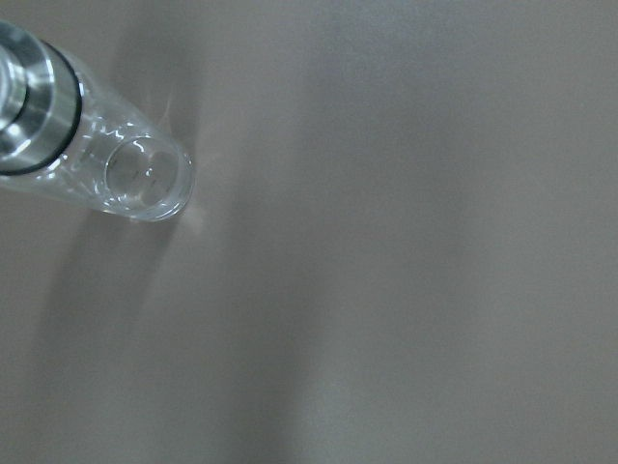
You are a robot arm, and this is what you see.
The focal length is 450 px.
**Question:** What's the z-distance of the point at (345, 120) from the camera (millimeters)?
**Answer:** 319 mm

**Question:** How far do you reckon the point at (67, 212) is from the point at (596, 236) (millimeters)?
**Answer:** 376 mm

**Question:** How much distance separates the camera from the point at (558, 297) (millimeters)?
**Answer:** 315 mm

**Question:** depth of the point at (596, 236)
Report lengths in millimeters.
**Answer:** 317 mm

